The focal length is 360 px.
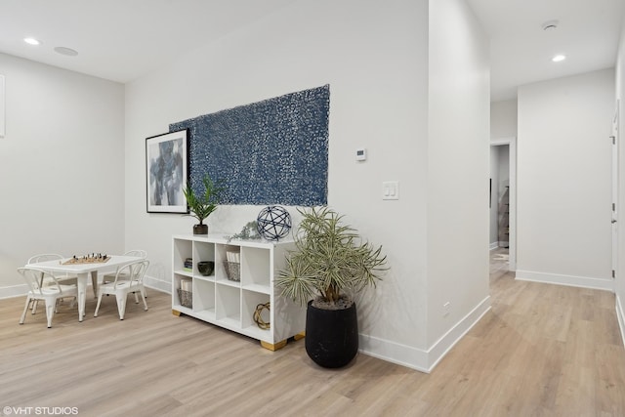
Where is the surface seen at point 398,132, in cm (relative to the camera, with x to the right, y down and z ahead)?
(60, -53, 247)

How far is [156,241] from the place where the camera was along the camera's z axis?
4.69 m

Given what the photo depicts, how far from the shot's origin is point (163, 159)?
178 inches

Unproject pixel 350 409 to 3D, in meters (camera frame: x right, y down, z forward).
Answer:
(0.20, 1.06, 1.89)

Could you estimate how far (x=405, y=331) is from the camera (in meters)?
2.44

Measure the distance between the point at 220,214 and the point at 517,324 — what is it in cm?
305

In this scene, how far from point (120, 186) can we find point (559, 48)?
5.86m

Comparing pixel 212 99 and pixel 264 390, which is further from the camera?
pixel 212 99

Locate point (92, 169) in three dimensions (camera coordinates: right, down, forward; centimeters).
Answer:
(-303, -54, 491)

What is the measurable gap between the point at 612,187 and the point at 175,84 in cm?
554

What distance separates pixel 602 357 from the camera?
8.34 feet

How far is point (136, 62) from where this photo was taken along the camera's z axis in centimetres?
448

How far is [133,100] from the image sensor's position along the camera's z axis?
5.09 metres

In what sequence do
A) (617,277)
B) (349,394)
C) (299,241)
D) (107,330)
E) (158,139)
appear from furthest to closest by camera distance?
(158,139)
(617,277)
(107,330)
(299,241)
(349,394)

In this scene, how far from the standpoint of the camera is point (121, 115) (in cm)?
521

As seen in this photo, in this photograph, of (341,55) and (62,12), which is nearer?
(341,55)

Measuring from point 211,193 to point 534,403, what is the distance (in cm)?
316

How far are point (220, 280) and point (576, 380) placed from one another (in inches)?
104

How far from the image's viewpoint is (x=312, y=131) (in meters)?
2.96

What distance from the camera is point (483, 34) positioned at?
140 inches

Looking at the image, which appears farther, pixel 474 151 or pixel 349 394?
pixel 474 151

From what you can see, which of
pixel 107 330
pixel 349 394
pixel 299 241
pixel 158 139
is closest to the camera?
pixel 349 394

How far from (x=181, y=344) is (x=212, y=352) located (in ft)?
1.07
